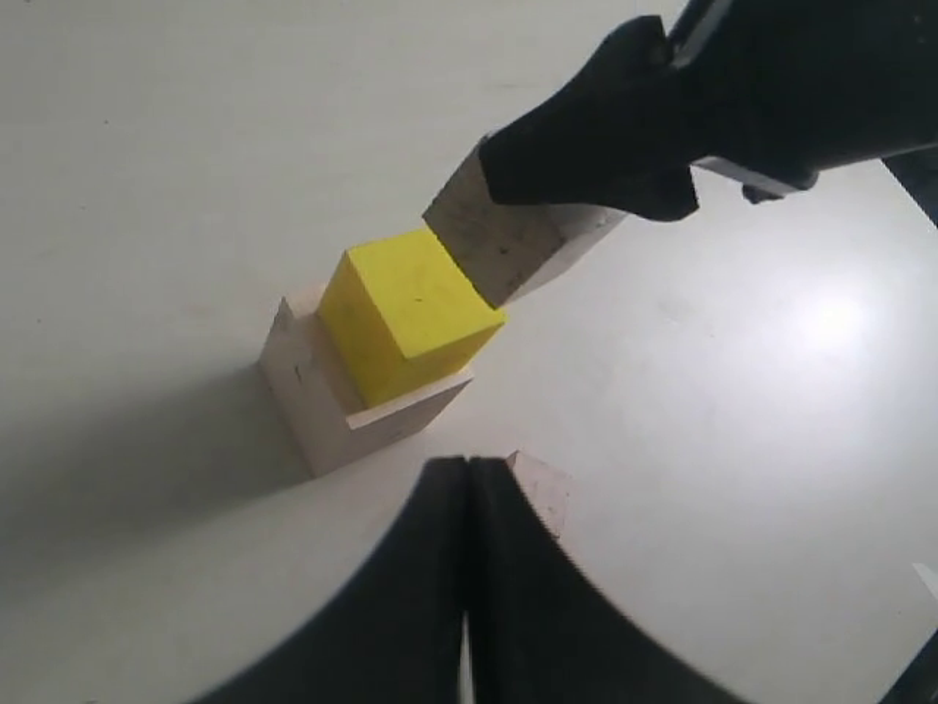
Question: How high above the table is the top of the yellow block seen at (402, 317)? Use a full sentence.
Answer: The top of the yellow block seen at (402, 317) is 5 inches above the table.

